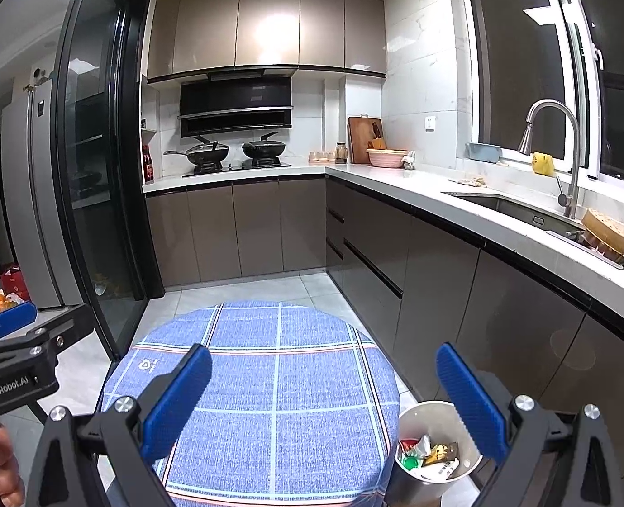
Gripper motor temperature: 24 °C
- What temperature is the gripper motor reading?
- The gripper motor is reading 24 °C.
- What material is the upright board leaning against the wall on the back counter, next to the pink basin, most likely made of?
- Wood
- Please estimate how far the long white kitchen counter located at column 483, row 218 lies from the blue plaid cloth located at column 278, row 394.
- 2.0 ft.
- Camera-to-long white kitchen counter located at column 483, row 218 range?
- 1.9 ft.
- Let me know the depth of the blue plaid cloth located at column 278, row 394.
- 1.4 ft.
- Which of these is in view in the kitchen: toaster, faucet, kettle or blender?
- Faucet
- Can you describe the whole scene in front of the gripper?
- This is a modern kitchen with glossy grey-brown cabinets and a white counter that runs along the back and right side. Two dark pans sit on the stove at the back, and a sink is under the window on the right. In front is a round table covered with a blue plaid cloth, with an open bin of rubbish beside it.
